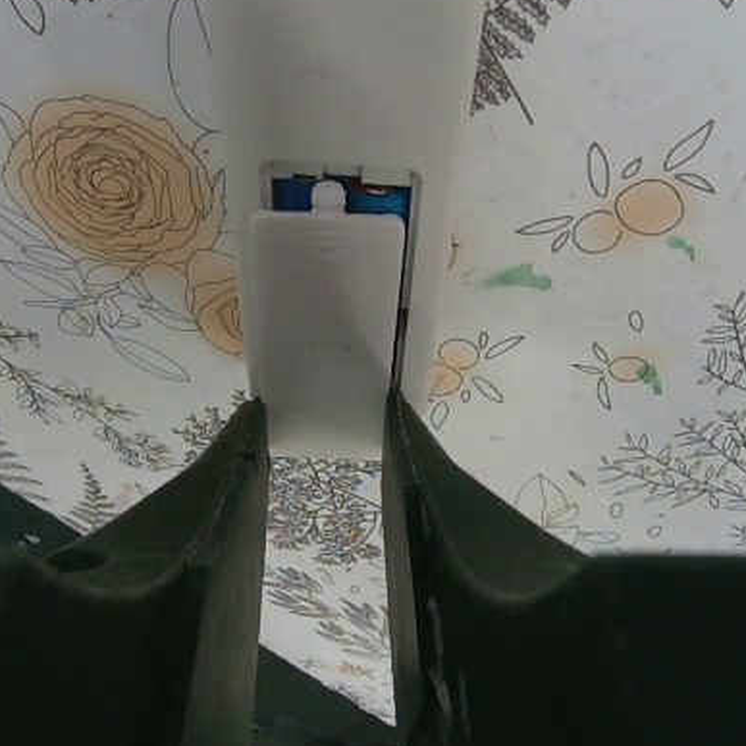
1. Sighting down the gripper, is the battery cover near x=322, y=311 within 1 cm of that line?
nope
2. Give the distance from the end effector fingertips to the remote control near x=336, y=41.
7.6 cm.
